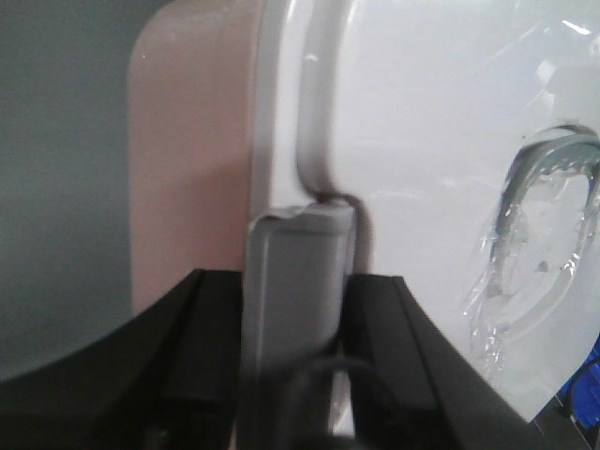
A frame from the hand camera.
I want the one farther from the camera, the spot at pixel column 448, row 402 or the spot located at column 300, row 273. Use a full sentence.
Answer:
Comparing the spot located at column 300, row 273 and the spot at pixel column 448, row 402, the more distant object is the spot located at column 300, row 273.
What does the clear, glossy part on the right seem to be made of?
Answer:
It looks like transparent plastic.
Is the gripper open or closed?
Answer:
It's hard to tell, because the dark shapes at the bottom edge are too blurry to make out clearly.
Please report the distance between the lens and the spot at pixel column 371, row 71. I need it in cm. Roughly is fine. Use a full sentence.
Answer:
The range from the camera to the spot at pixel column 371, row 71 is 10 cm.
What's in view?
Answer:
A pale pinkish and white object with a grey strip-like part, a clear glossy rounded piece, blurry dark shapes at the bottom, a bit of blue at the right edge and a dark grey surface.
